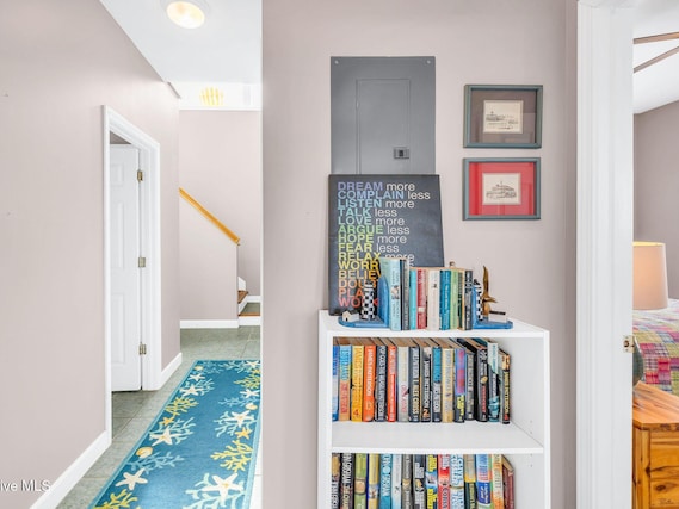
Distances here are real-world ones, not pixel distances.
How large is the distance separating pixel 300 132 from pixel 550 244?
1.03 m

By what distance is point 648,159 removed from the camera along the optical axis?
15.6 feet

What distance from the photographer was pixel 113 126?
2.47m

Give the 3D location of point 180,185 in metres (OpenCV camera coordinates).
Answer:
(-2.52, -1.10, 6.43)

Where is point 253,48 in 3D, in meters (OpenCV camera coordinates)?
(-0.56, -1.35, 2.67)

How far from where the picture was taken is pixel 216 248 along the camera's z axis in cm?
520

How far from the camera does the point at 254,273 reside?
6.44 m

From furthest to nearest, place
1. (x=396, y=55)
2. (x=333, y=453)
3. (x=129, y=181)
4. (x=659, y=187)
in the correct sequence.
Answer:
(x=659, y=187), (x=129, y=181), (x=396, y=55), (x=333, y=453)

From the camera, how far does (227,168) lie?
254 inches

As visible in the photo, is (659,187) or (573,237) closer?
(573,237)

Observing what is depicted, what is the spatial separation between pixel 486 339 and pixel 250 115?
5.86 metres

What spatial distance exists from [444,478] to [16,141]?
6.54 ft

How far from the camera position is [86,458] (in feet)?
6.89

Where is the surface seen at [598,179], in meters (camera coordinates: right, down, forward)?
(0.88, -0.26, 1.44)

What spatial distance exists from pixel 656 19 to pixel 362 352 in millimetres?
2793

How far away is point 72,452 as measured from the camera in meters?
1.98

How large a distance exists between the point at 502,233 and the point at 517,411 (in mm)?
633

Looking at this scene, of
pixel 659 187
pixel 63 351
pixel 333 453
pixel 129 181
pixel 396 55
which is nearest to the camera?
pixel 333 453

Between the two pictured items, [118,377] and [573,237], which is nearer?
[573,237]

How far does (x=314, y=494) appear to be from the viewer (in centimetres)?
155

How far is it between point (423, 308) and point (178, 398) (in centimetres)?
246

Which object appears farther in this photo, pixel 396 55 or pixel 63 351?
pixel 63 351

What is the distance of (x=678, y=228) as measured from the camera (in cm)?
441
